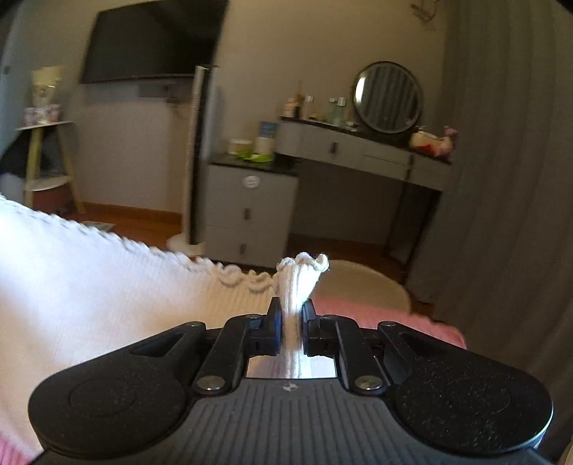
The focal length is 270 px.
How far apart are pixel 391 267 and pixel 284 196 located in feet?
2.92

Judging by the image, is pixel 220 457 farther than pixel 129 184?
No

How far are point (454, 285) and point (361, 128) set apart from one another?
98.2 cm

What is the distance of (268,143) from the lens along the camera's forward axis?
4.518 feet

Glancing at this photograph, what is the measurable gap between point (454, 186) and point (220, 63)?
1432 millimetres

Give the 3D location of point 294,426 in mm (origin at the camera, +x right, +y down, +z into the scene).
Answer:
(1, 38, 44)

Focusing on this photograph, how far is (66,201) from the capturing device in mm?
1473

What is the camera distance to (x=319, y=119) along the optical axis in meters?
1.34

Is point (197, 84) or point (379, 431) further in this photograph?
point (197, 84)

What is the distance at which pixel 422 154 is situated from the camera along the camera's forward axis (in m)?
1.16

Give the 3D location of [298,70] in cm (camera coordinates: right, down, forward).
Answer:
(5.2, -94.9, 127.2)

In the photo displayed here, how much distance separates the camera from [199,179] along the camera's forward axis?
1322 millimetres

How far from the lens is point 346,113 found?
1.35 meters

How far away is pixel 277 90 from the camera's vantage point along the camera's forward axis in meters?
1.31

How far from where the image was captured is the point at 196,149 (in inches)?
48.66

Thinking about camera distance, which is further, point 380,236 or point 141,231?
point 380,236

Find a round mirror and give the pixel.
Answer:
(387, 96)

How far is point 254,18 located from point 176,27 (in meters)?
0.49
